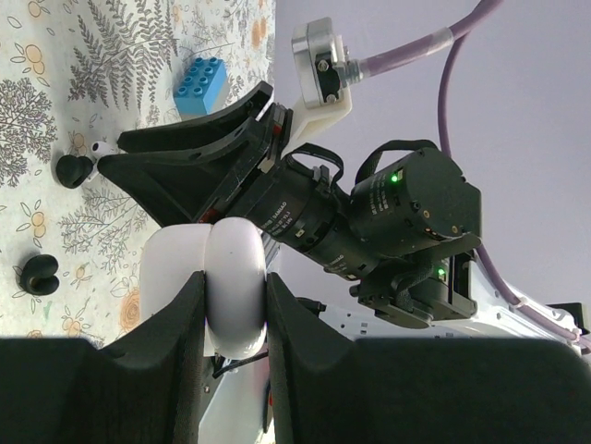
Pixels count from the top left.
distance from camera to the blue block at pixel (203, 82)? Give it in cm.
Estimated at 38.3 centimeters.
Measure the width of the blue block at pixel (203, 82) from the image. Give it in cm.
Close to 3.7 centimeters.
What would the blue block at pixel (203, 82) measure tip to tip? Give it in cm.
It's 6.6 centimeters long.
